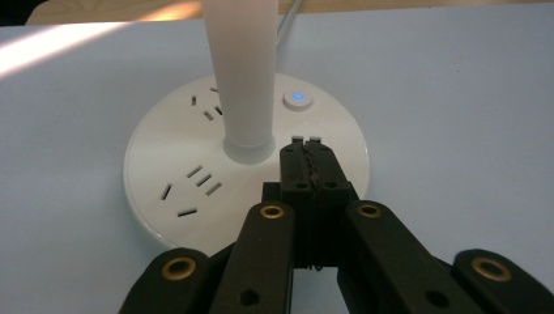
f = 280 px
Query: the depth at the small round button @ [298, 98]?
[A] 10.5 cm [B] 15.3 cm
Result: [B]
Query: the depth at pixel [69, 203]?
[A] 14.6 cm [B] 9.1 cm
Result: [A]
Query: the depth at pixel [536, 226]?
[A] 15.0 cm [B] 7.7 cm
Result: [A]
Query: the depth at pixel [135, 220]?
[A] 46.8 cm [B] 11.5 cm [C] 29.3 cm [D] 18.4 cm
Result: [B]
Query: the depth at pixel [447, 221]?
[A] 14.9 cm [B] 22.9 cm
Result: [A]
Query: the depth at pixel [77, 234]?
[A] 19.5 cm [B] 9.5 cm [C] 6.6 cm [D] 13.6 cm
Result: [D]
